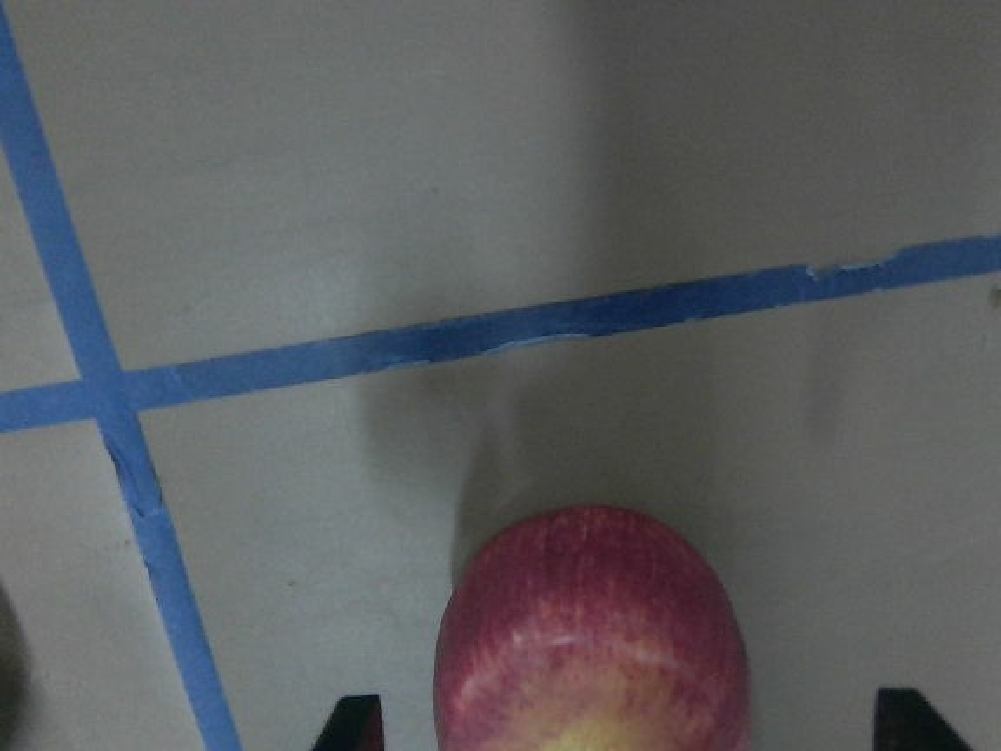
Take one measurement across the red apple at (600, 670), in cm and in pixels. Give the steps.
Physical span ≈ 6.7 cm
Edges: (435, 670), (746, 670)
Span in pixels = 746 - 435 = 311 px
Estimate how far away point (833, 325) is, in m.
0.20
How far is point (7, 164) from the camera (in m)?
0.18
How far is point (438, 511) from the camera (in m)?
0.21
